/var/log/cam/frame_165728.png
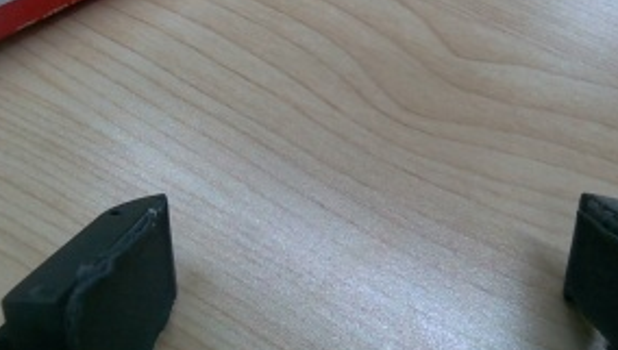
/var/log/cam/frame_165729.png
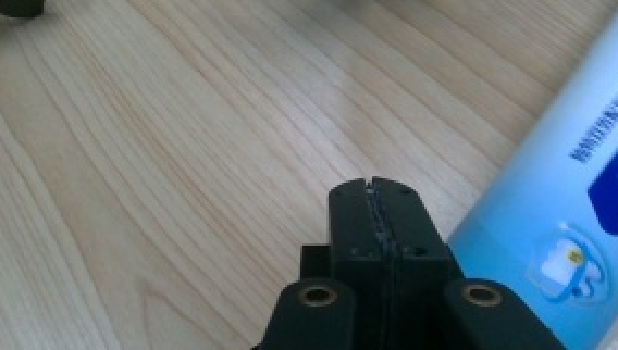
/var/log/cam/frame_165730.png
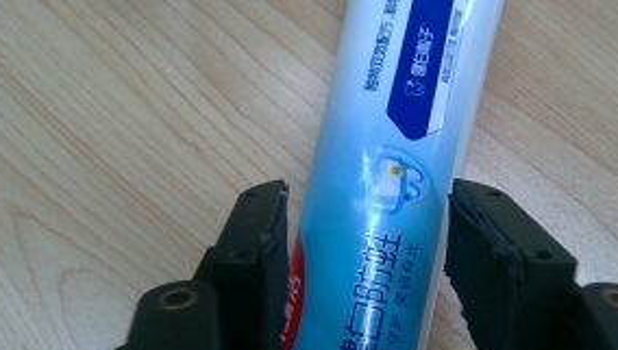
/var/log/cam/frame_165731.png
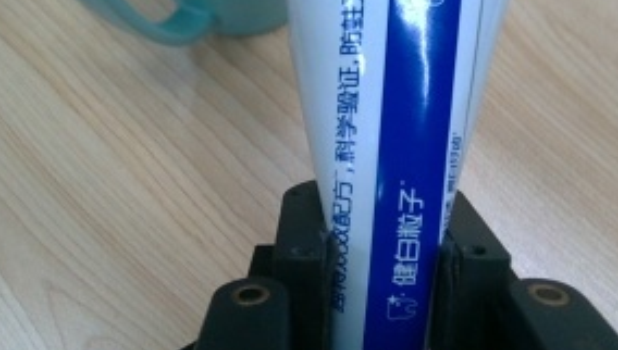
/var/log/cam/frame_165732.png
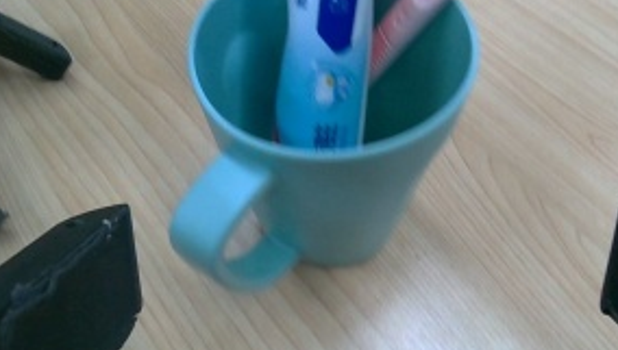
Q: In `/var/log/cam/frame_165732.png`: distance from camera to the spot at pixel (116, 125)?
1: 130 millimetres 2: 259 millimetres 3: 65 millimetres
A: 2
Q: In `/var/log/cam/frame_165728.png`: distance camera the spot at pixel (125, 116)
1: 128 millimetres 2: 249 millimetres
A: 1
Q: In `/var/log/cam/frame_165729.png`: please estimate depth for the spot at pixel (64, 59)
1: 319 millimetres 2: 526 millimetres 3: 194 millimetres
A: 3
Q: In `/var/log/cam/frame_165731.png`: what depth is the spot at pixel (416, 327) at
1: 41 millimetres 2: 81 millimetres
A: 2
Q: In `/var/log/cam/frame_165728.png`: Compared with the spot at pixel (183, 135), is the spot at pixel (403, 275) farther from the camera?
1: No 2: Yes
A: 1
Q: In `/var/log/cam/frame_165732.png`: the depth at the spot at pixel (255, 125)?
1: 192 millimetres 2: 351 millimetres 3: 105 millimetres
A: 1
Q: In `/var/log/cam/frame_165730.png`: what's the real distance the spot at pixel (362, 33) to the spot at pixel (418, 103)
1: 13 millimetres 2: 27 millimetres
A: 2
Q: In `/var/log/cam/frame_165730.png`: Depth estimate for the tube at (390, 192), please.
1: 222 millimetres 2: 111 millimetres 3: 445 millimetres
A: 2
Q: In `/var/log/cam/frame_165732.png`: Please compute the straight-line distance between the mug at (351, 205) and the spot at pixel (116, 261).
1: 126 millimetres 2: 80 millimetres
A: 2
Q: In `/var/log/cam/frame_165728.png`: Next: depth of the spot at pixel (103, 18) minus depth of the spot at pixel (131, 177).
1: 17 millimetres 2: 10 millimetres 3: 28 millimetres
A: 3
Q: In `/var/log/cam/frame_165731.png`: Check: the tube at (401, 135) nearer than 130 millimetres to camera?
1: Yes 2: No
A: 1
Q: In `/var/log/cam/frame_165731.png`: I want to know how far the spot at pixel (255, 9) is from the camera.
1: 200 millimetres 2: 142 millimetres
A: 1
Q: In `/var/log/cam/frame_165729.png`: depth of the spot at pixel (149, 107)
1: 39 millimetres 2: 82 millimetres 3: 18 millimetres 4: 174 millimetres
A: 4
